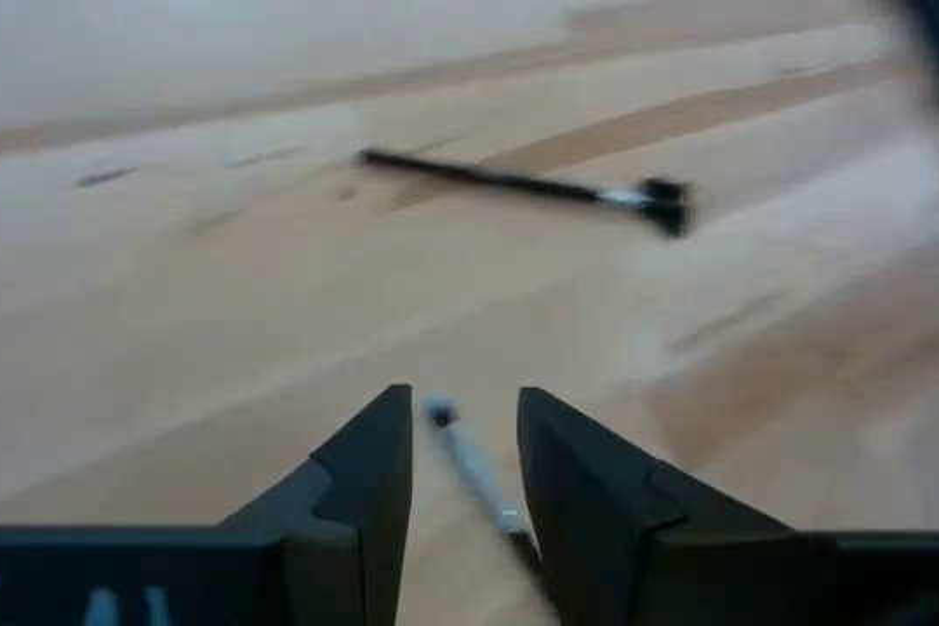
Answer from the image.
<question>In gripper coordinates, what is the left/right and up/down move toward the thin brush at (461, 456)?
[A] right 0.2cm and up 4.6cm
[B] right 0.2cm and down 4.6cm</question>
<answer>B</answer>
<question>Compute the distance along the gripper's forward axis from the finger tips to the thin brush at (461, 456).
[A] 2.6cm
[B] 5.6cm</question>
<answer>B</answer>
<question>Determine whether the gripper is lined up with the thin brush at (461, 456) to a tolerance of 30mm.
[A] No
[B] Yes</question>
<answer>A</answer>
